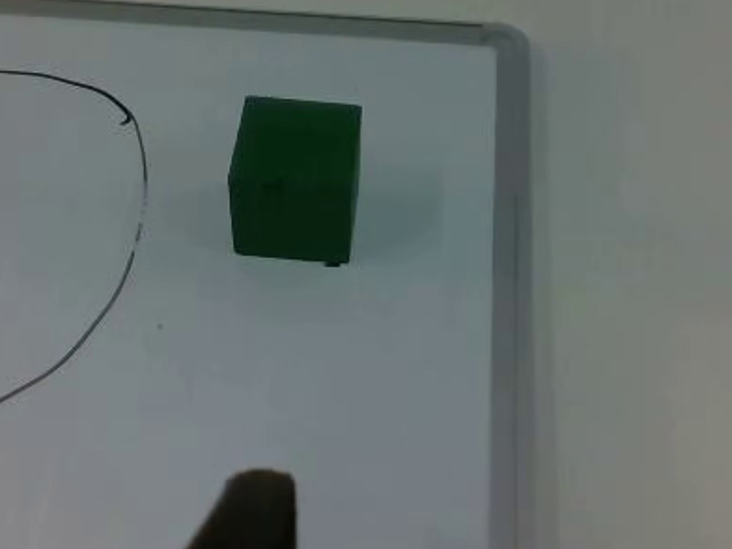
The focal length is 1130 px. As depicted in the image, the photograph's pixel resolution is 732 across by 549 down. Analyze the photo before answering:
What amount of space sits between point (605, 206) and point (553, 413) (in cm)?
11.6

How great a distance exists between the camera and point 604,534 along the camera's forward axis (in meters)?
0.409

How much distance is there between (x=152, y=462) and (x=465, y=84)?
25.2cm

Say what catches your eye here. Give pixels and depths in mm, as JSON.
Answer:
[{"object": "green cube", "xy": [294, 178], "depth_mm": 447}]

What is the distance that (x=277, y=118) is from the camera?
0.468 meters

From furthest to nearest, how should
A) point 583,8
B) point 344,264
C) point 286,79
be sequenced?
point 583,8 > point 286,79 > point 344,264

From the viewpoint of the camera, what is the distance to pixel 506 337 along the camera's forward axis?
0.462 metres

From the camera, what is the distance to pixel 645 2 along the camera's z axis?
0.612 metres

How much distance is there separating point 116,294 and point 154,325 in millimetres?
24

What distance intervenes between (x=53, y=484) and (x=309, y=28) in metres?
0.280

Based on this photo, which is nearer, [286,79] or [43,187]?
[43,187]

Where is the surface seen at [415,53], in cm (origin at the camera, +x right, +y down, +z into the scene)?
(2.5, -11.3, 57.8)

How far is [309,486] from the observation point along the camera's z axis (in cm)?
41.6

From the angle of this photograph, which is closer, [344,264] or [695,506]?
[695,506]

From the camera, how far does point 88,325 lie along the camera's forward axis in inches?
18.15

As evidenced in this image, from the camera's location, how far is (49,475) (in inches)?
16.43

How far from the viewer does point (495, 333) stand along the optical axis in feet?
1.520

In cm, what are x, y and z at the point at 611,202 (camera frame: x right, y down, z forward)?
(11.1, -3.3, 51.5)
